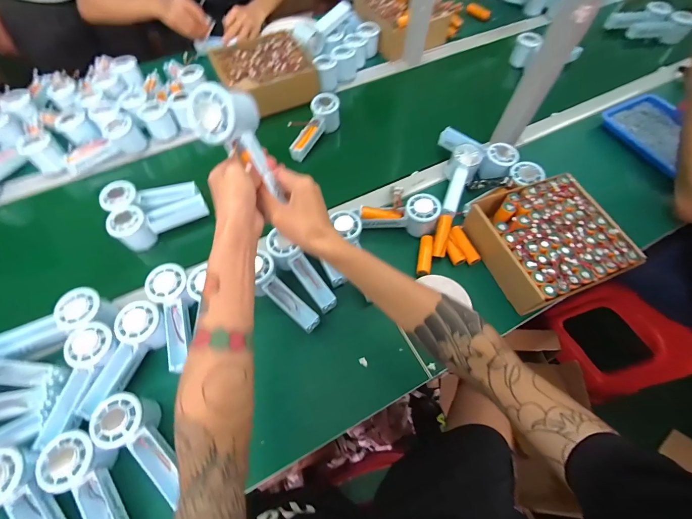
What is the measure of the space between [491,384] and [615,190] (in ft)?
2.301

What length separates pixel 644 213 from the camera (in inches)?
26.89

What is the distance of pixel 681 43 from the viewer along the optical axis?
0.855 m

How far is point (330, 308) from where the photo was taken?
1.572ft

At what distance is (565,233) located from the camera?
0.488 metres

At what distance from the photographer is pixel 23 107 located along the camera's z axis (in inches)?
25.27

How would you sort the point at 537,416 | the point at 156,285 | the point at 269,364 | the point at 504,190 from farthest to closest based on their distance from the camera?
the point at 504,190, the point at 269,364, the point at 156,285, the point at 537,416

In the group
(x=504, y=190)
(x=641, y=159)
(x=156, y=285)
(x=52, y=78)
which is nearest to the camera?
(x=156, y=285)

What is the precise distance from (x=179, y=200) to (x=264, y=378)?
0.375m

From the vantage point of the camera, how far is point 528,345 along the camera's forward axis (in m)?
1.006

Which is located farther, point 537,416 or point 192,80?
point 192,80

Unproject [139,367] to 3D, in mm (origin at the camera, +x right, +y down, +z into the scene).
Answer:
(-294, 154, 445)

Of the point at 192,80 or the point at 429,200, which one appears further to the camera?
the point at 192,80

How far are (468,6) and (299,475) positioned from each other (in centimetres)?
146.4

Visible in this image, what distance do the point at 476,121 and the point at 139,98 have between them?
916 millimetres

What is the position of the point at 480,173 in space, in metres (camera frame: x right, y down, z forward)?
(0.271, -0.173, 0.631)

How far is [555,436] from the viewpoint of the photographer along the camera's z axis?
0.253 metres

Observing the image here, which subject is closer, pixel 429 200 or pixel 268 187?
pixel 268 187

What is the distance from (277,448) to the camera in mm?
471

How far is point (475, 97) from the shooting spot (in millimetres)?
967

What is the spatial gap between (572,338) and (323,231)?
3.489ft

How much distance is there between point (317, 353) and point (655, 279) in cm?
85.8

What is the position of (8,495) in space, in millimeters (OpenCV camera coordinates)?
(-371, 259, 344)
